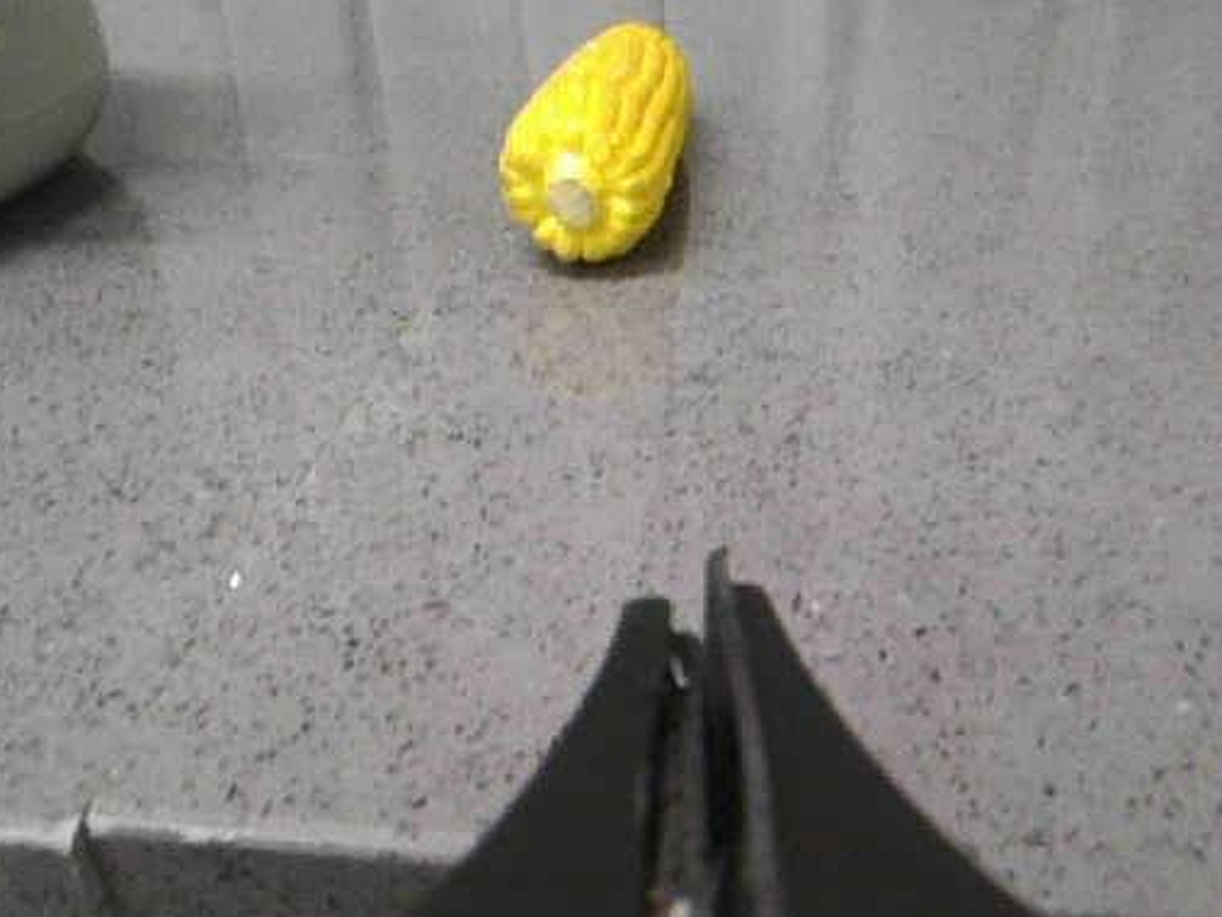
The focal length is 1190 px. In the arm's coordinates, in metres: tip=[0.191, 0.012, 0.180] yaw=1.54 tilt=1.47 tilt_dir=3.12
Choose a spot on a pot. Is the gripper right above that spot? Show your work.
Pot: pixel (8, 57)
Where the gripper would land: below the picture
Offset right in the picture ~ -0.207 m
Offset up in the picture ~ 0.276 m
Picture right, in the arm's axes = (cos(yaw), sin(yaw)) = (cos(1.54), sin(1.54)) = (0.031, 1.000)
Picture up, in the arm's axes = (-sin(yaw), cos(yaw)) = (-1.000, 0.031)
Move = offset right * picture right + offset up * picture up = -0.207 * (0.031, 1.000) + 0.276 * (-1.000, 0.031) = (-0.282, -0.198) m
Target = tip + move = (0.191, 0.012) + (-0.282, -0.198) = (-0.091, -0.186) m
Length of the move = sqrt((-0.282)**2 + (-0.198)**2) = 0.345 m
Lined up (within 0.02 m)? 0.345 >= 0.02, so no
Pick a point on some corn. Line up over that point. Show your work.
Corn: pixel (590, 156)
Where the gripper would land: below the picture
Offset right in the picture ~ -0.031 m
Offset up in the picture ~ 0.243 m
Picture right, in the arm's axes = (cos(yaw), sin(yaw)) = (cos(1.54), sin(1.54)) = (0.031, 1.000)
Picture up, in the arm's axes = (-sin(yaw), cos(yaw)) = (-1.000, 0.031)
Move = offset right * picture right + offset up * picture up = -0.031 * (0.031, 1.000) + 0.243 * (-1.000, 0.031) = (-0.244, -0.023) m
Target = tip + move = (0.191, 0.012) + (-0.244, -0.023) = (-0.053, -0.011) m
Length of the move = sqrt((-0.244)**2 + (-0.023)**2) = 0.245 m
Lined up before the move (within 0.02 m)? 0.245 >= 0.02, so no
